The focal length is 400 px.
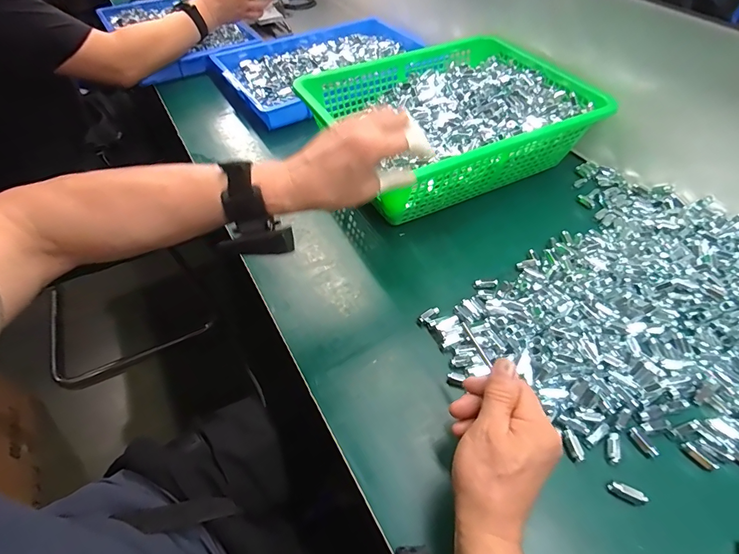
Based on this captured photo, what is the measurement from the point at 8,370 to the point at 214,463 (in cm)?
113.6

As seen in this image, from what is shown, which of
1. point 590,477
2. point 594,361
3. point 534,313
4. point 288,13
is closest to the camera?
point 590,477

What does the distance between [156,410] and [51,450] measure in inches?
10.09

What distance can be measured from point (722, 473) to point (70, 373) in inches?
58.66

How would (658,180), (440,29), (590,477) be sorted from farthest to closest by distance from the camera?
1. (440,29)
2. (658,180)
3. (590,477)

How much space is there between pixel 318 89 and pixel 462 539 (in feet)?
2.010

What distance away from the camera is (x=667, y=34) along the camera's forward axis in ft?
1.676

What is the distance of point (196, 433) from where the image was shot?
0.526 m

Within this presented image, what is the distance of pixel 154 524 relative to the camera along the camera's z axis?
0.406m

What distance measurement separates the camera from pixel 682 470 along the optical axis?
0.361m

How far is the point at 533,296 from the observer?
464mm

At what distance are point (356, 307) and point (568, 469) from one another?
27.1cm

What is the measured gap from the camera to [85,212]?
32.2 centimetres

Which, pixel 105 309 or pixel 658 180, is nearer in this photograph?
pixel 658 180

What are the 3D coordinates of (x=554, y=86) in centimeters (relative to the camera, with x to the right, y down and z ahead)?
(29.1, -30.0, 62.5)

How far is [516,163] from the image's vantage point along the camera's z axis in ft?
1.859

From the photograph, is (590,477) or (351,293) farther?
(351,293)

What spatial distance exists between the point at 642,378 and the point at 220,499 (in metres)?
0.470

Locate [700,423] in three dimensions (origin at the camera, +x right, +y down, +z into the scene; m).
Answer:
(0.317, 0.141, 0.381)

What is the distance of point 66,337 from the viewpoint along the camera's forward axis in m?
1.260

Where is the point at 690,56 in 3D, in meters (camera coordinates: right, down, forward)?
(0.407, -0.280, 0.504)

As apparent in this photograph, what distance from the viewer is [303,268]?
0.518m
